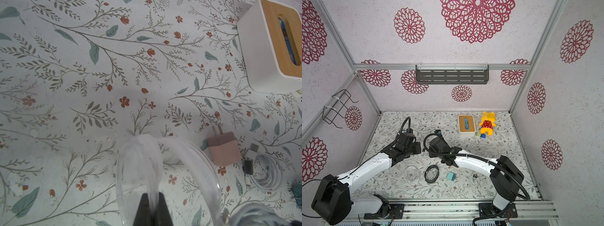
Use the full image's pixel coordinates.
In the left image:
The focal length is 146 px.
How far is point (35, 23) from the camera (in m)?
0.217
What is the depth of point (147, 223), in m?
0.071
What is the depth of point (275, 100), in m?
0.314
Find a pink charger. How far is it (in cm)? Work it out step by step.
Location: (224, 150)
Endpoints: (209, 149), (236, 141)
Size in pixels = √((236 − 209)² + (149 − 141)²) = 28 px
Real size ≈ 5.0 cm
Distance from the camera = focal length × real size ÷ size in pixels = 146 × 5.0 ÷ 28 = 26.1 cm
